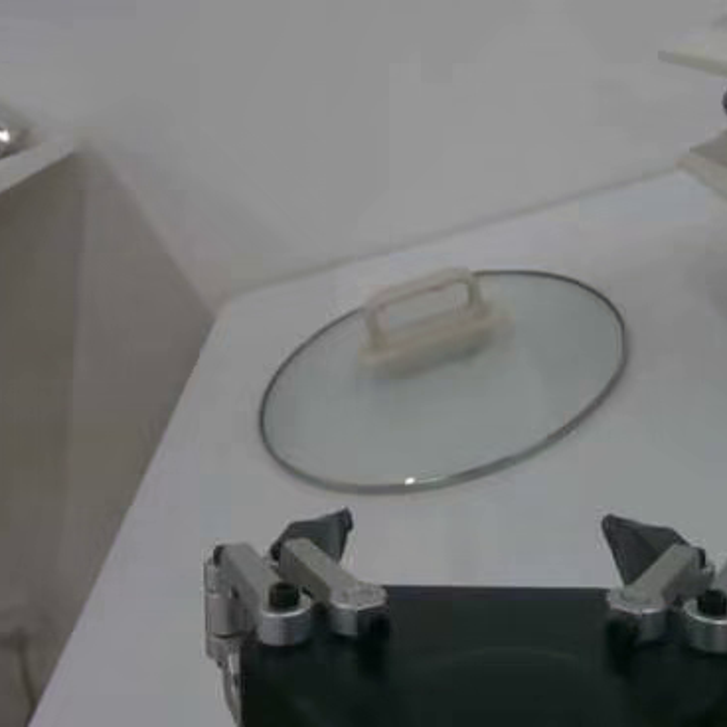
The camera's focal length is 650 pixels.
Please, the length of the cover? 277 millimeters end to end.
The cover is how far from the camera? About 465 millimeters.
